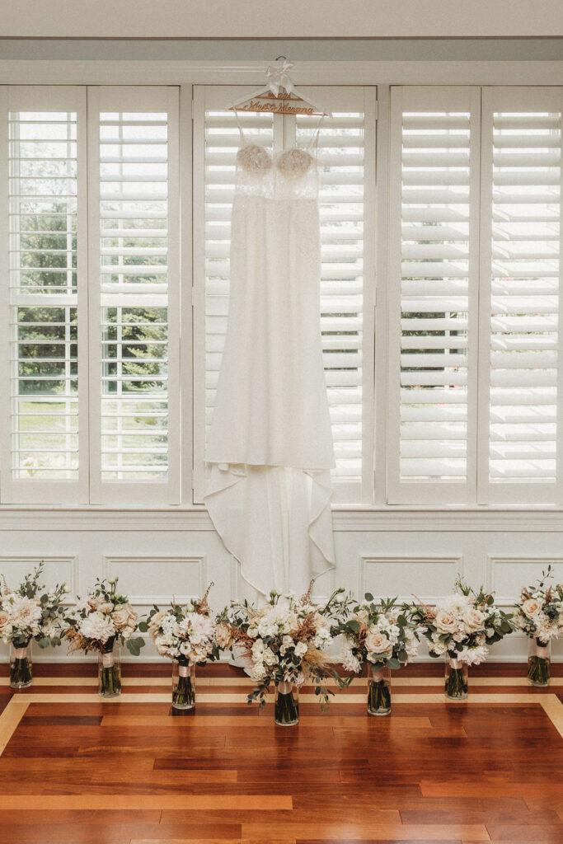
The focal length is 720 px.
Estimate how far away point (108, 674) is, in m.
3.096
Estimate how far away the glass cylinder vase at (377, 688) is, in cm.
297.5
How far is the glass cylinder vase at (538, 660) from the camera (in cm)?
322.9
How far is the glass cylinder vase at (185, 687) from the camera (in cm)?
299.6
